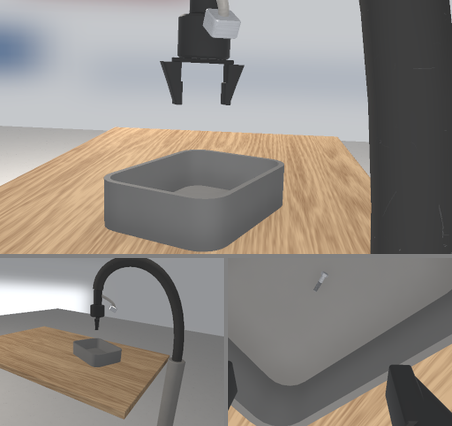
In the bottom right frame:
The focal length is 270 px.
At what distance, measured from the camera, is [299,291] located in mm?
256

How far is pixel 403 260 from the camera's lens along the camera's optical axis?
0.246 metres

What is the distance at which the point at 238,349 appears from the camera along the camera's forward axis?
280 mm

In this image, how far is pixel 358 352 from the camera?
28.2cm

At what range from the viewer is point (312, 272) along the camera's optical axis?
0.248 meters

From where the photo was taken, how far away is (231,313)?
0.264 m

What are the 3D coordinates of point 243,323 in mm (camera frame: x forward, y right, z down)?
(270, -96, -19)

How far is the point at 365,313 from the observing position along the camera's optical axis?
0.269 metres

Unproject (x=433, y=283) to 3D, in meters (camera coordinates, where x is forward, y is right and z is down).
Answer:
(0.257, 0.087, -0.055)

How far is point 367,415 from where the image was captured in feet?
1.101

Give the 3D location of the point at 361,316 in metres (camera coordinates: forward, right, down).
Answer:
(0.270, 0.021, -0.026)

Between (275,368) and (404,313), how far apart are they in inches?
5.78

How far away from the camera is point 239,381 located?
25.5 centimetres
